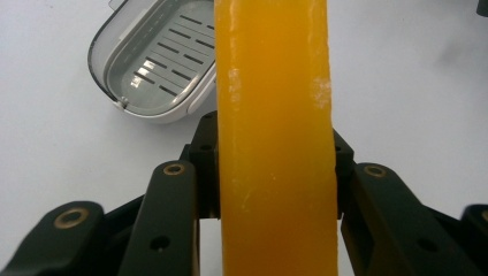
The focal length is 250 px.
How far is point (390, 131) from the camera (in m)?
0.233
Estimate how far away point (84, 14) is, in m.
0.251
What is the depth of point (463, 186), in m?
0.225
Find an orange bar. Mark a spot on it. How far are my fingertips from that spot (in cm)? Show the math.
Where the fingertips would meet: pixel (266, 142), depth ≈ 11.2 cm
Orange bar: pixel (276, 152), depth ≈ 7.3 cm
Ahead = object depth - fingertip depth = 7.3 - 11.2 = -3.9 cm
Right of the fingertips ≈ 0.0 cm
Down from the fingertips ≈ 0.2 cm
Distance = √(ahead² + right² + down²) = √((-3.9)² + 0.0² + 0.2²) = 3.9 cm
